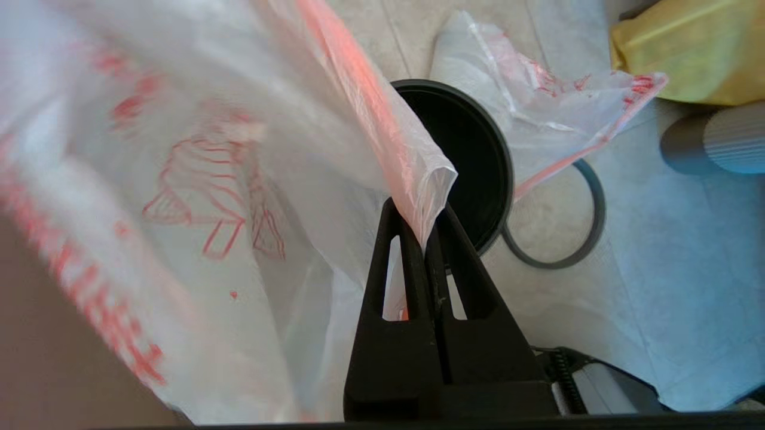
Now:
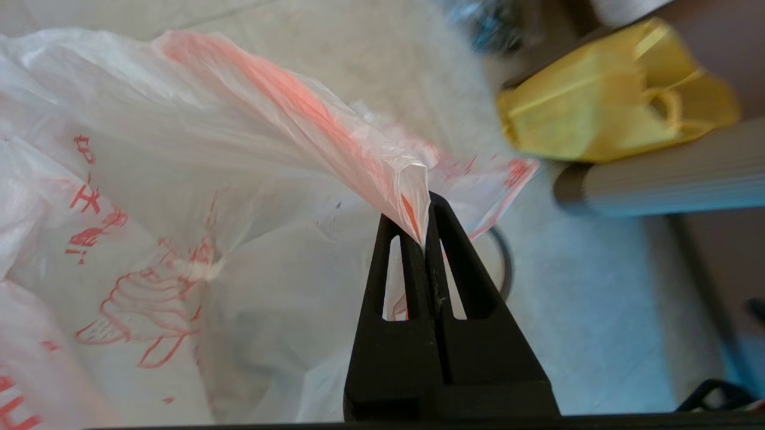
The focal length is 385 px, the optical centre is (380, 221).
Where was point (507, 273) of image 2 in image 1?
[597, 221]
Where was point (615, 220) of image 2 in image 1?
[730, 184]
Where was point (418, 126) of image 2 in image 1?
[521, 50]
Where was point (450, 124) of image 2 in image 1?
[556, 52]
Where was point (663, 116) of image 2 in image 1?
out of view
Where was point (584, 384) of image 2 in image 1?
[666, 356]
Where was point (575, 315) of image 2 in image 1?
[667, 280]
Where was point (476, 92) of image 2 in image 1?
[589, 21]
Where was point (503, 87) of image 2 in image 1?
[620, 18]
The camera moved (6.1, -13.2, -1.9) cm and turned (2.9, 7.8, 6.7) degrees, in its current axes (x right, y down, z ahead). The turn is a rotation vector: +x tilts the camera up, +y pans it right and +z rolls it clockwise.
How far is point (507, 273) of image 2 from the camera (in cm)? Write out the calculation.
In image 1: (597, 221)
Lens distortion: small
Corrected for the turn = (597, 221) rotated by (-2.9, -7.8, -6.7) degrees = (532, 219)
Shift in y = 219 - 273 = -54 px
Pixels from centre = 219 - 221 = -2 px
Depth = (focal length × move down - pixels from centre × move ahead) / shift = (385 × (-13.2) - (-2) × (-1.9)) / (-54) = (-5082 - 3.8) / (-54) = -5085.8 / (-54) = 94.2 cm
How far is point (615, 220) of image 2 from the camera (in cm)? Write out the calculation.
In image 1: (730, 184)
Lens distortion: too large to triangulate
Depth by eye ≈ 107.5 cm
